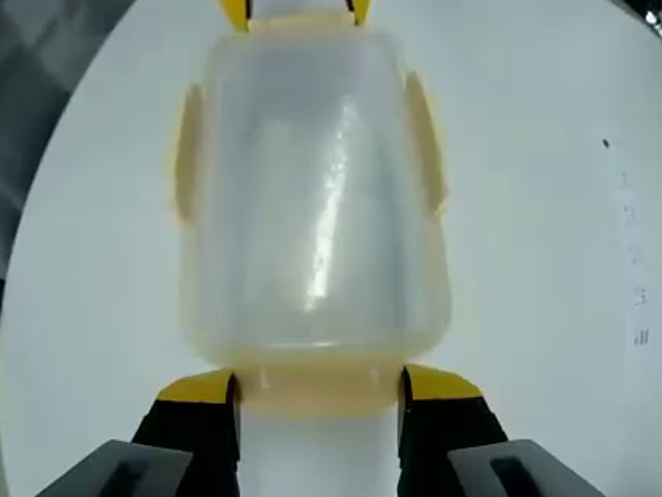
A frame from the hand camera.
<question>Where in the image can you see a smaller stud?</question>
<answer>I'd need a view that shows the smaller stud, and this one doesn't.</answer>
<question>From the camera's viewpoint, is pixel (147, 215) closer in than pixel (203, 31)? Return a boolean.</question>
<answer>True</answer>
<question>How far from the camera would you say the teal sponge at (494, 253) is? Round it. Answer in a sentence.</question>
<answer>I don't see the teal sponge anywhere in the frame.</answer>
